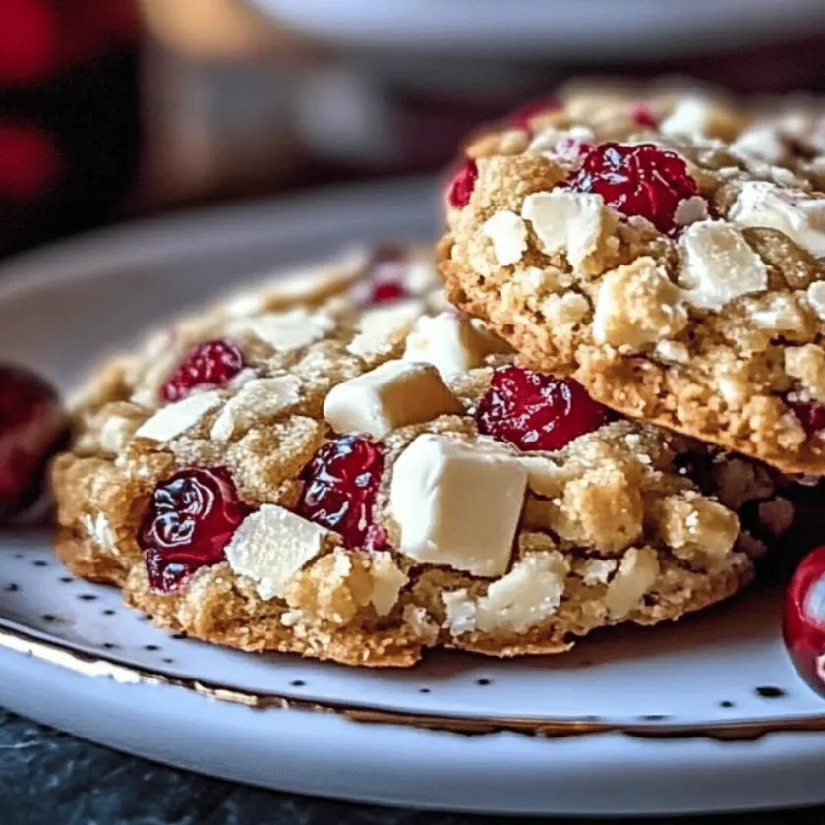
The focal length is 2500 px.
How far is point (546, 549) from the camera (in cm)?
25.0
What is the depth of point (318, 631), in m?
0.25
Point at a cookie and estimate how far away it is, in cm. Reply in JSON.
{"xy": [386, 483], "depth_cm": 25.4}
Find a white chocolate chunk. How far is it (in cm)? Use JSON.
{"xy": [457, 501], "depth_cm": 24.8}
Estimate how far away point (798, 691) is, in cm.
24.2
